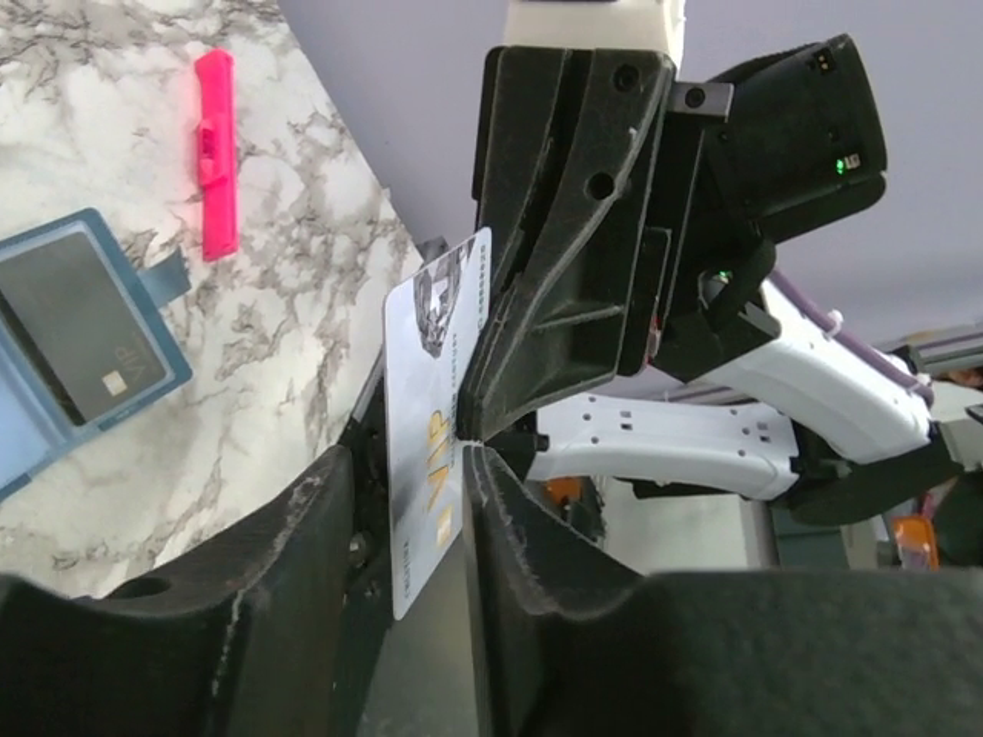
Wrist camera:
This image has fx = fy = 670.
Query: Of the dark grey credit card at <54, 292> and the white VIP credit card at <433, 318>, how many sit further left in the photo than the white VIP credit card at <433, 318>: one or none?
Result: one
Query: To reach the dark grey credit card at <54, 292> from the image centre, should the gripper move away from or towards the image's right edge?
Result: away from
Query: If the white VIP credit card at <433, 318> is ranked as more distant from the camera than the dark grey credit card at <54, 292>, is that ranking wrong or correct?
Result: wrong
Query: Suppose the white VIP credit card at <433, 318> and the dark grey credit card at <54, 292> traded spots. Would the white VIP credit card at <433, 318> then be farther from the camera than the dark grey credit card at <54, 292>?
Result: yes
